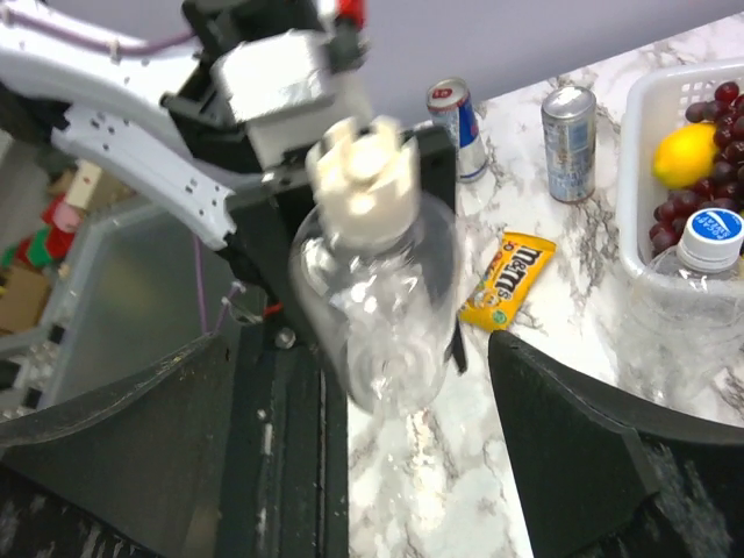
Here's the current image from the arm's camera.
<question>If air were blown at the yellow candy bag located at (x=492, y=307) from the photo's middle outward, which way would the yellow candy bag located at (x=492, y=307) be pushed, right or left?
A: right
B: left</question>
<answer>A</answer>
<question>If this photo were placed immediately to the left of another photo, would the yellow candy bag located at (x=492, y=307) be closer to the join than to this photo's outer edge?
A: yes
B: no</question>
<answer>A</answer>
